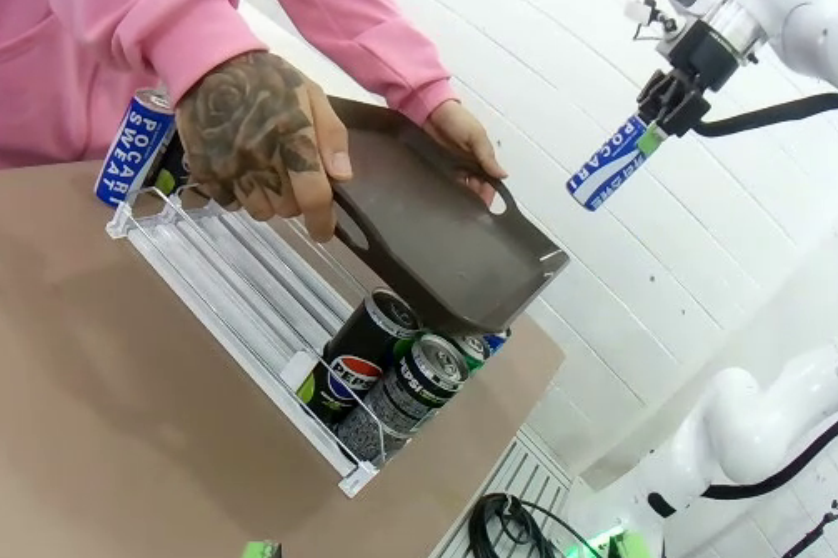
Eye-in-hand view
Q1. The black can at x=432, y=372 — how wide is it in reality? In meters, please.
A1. Close to 0.049 m.

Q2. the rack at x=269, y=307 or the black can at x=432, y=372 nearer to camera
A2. The black can is in front.

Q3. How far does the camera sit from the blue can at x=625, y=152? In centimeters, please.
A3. Depth: 63.4 cm.

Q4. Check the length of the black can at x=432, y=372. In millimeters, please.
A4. It's 133 mm long.

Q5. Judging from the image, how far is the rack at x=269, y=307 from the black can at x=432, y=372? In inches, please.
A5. Best guess: 9.5 in.

